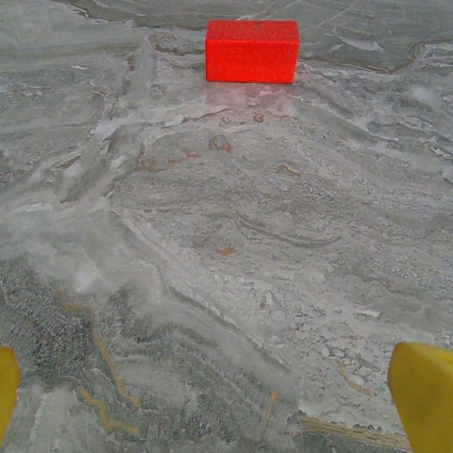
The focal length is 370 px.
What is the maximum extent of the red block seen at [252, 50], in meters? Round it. Around 0.06 m long.
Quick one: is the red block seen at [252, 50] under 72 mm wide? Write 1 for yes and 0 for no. 1
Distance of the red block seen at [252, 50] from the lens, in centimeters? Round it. The camera is 24 cm from the red block seen at [252, 50].
